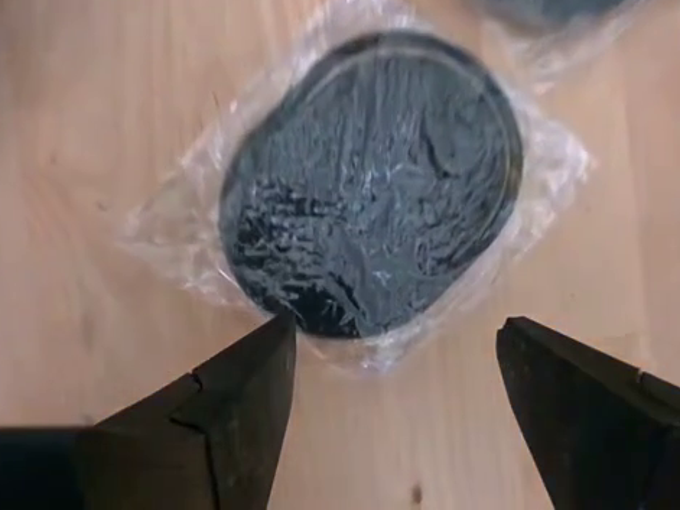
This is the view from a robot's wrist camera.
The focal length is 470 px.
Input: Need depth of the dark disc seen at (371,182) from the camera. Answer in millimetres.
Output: 140 mm.
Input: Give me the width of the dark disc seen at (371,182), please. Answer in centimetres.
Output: 9.9 cm.
